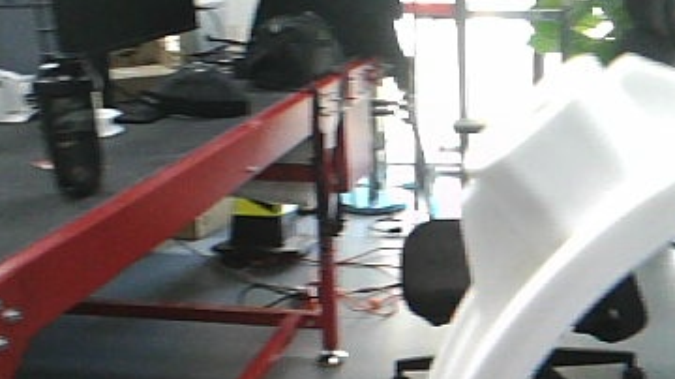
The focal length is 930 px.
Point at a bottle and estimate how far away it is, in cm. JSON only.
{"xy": [70, 124], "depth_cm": 139.7}
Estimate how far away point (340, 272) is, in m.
3.060
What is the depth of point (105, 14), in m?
1.837
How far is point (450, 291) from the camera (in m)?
1.950
